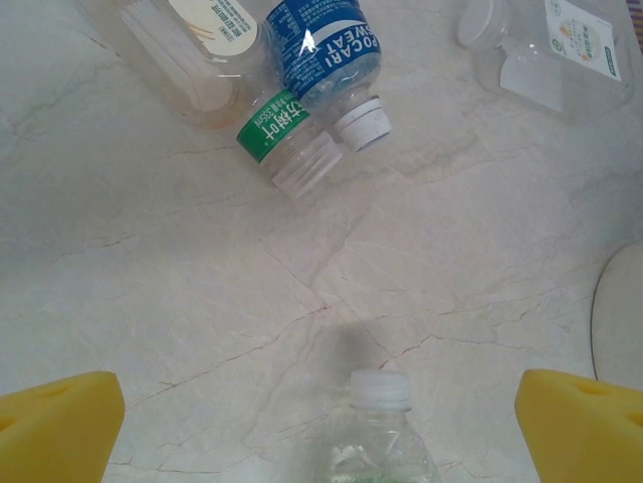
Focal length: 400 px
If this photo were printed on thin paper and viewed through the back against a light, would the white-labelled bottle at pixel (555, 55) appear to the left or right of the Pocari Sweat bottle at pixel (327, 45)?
Left.
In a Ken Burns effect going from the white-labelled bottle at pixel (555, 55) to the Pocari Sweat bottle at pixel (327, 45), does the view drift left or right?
Left.
